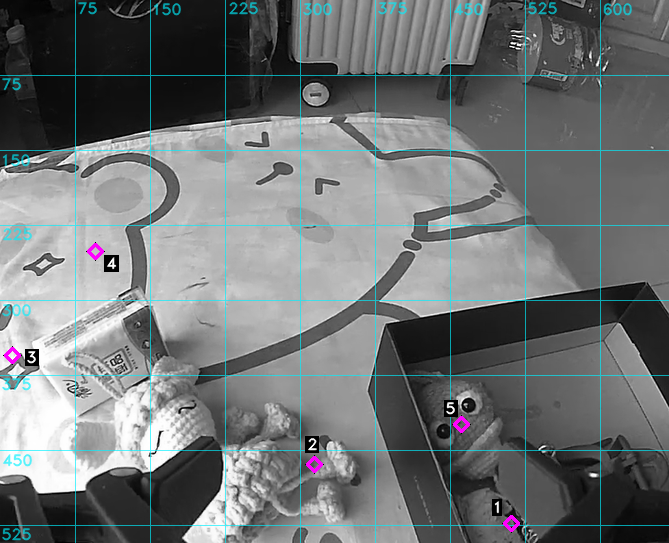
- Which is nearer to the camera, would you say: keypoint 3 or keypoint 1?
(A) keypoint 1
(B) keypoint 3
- (A)
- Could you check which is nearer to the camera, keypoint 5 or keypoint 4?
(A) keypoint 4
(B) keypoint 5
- (B)
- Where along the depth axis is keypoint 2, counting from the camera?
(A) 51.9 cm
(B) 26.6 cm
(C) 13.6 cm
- (B)
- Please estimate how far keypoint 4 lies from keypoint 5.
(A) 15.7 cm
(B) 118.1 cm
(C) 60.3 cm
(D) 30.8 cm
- (D)
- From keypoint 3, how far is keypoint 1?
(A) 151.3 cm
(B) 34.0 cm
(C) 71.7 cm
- (B)
